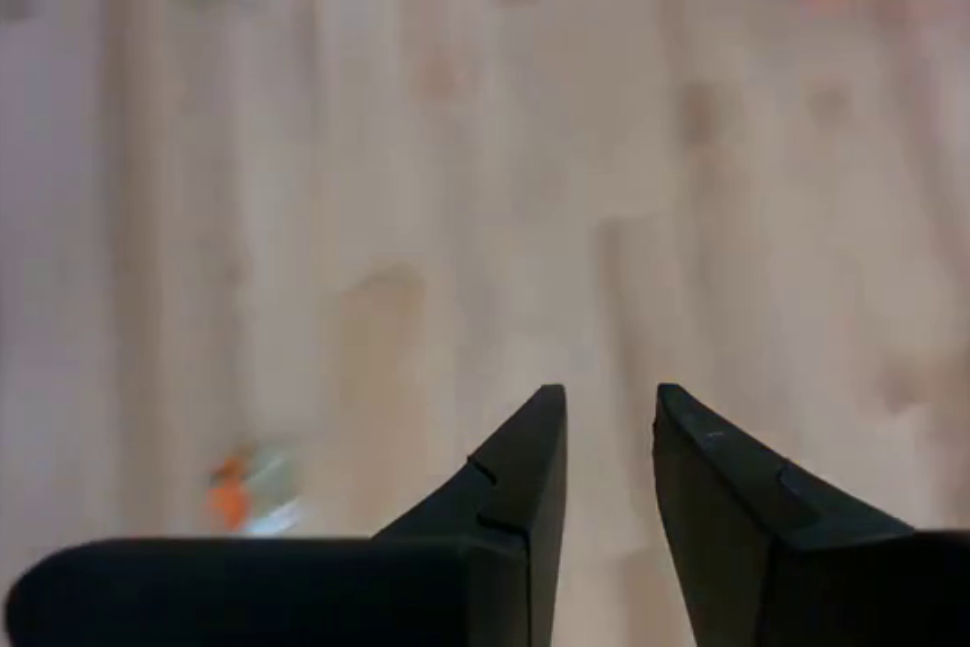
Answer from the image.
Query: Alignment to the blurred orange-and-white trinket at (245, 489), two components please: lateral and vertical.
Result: For a straight-on approach to the blurred orange-and-white trinket at (245, 489), shift the end effector 6.1 inches to the left and 4.3 inches down.
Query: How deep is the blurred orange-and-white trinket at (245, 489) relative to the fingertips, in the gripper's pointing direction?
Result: Projected onto the approach axis, the distance from the fingertips to the blurred orange-and-white trinket at (245, 489) comes to 4.9 inches.
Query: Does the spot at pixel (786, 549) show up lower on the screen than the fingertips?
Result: Yes.
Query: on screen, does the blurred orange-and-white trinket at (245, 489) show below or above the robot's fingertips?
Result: In the image, the blurred orange-and-white trinket at (245, 489) is below the robot's fingertips.
